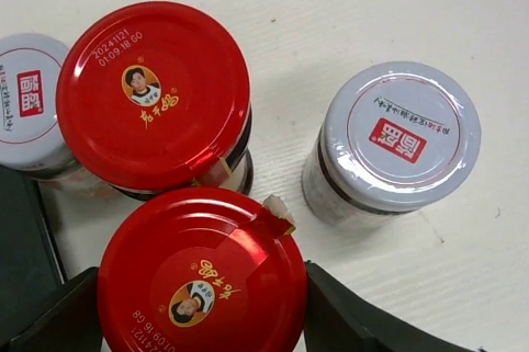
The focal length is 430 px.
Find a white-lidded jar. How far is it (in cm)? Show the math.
Position in the image: (397, 144)
Opposite edges: (356, 76), (415, 209)
Size in the image = sqrt((415 - 356)**2 + (209 - 76)**2) = 145 px
Real size ~ 6.0 cm
Distance = focal length * real size / size in the image = 430 * 6.0 / 145 = 17.8 cm
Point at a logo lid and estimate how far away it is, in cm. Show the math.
Position in the image: (202, 273)
Opposite edges: (99, 290), (305, 298)
Size in the image = sqrt((305 - 99)**2 + (298 - 290)**2) = 206 px
Real size ~ 6.1 cm
Distance = focal length * real size / size in the image = 430 * 6.1 / 206 = 12.7 cm
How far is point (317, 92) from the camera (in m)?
0.276
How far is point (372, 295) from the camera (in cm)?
25.7
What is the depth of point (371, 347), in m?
0.078
